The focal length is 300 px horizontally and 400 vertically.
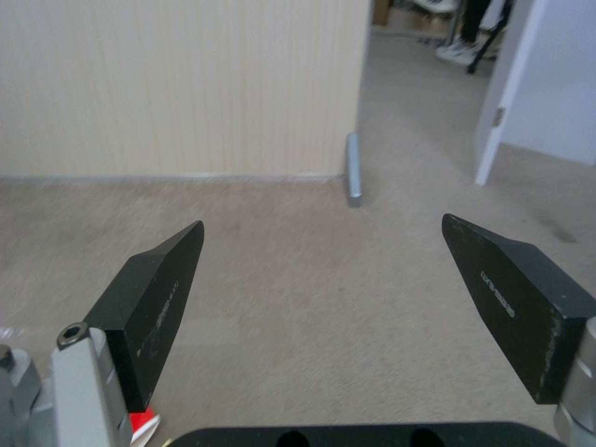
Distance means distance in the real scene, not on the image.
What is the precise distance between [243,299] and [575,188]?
1195 mm

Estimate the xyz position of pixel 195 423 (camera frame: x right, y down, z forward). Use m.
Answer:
(-0.153, 0.223, 0.449)

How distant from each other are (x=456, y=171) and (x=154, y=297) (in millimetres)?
1142

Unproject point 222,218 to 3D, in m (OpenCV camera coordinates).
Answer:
(-0.196, -0.012, 0.778)

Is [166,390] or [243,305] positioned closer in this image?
[166,390]

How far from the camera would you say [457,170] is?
3.481 ft

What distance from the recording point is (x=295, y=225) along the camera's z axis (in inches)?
30.73

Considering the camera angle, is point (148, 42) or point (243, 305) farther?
point (148, 42)

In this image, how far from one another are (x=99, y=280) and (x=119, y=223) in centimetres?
15.2

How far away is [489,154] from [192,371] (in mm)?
992

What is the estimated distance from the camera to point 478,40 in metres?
2.04

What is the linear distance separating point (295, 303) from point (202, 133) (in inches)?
18.99

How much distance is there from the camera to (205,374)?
498 millimetres

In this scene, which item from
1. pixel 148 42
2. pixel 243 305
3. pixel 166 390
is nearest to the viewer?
pixel 166 390

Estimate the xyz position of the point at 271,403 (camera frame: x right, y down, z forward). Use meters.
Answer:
(-0.043, 0.212, 0.475)

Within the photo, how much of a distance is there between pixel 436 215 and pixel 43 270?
3.124ft

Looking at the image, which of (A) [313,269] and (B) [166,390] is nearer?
(B) [166,390]

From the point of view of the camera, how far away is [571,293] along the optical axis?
0.08 meters

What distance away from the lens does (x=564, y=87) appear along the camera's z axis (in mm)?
1023

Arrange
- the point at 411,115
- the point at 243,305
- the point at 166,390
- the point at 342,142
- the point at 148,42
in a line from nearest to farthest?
the point at 166,390
the point at 243,305
the point at 148,42
the point at 342,142
the point at 411,115

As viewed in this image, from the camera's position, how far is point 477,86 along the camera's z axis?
1831mm

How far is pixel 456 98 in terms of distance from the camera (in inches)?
63.74

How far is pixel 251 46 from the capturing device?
2.550 feet
